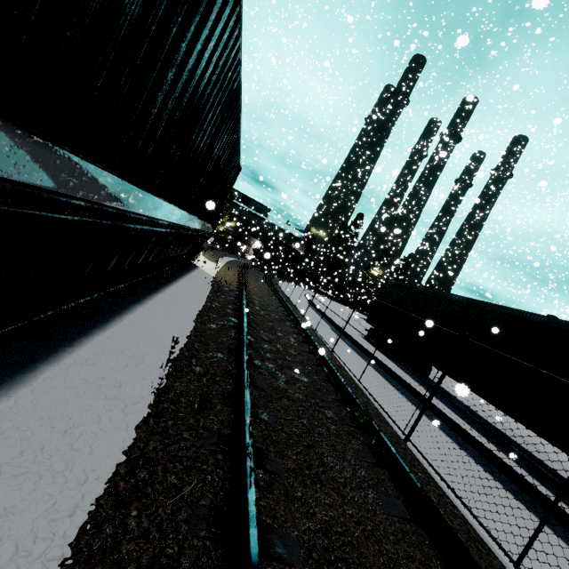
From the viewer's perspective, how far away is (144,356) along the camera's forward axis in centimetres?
332

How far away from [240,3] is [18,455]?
4.52m

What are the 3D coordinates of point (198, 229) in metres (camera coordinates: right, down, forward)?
(-2.05, -1.31, 6.81)

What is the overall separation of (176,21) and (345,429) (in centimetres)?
480

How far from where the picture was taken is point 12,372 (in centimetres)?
208

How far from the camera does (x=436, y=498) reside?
3.58m

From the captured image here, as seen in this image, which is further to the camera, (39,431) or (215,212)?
(215,212)

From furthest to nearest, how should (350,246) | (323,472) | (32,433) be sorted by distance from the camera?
(350,246) → (323,472) → (32,433)

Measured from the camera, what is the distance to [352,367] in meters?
8.59

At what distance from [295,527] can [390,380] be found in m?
10.1

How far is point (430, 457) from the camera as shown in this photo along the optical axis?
594 cm

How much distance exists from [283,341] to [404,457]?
344 cm

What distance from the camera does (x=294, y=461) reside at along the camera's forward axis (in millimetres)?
2840

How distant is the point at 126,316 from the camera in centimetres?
388

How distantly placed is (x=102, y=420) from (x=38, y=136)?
1.97 metres

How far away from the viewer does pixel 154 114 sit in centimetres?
261

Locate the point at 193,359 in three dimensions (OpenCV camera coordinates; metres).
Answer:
(-1.25, 1.03, 3.89)

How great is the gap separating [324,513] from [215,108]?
16.8 ft

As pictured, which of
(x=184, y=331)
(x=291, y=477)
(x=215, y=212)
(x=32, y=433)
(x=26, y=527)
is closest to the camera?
(x=26, y=527)

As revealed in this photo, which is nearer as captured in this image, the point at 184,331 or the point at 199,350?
the point at 199,350

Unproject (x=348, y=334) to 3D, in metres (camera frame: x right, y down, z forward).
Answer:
(3.29, 2.60, 14.71)

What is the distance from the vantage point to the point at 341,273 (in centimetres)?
6700

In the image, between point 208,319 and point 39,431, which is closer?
point 39,431
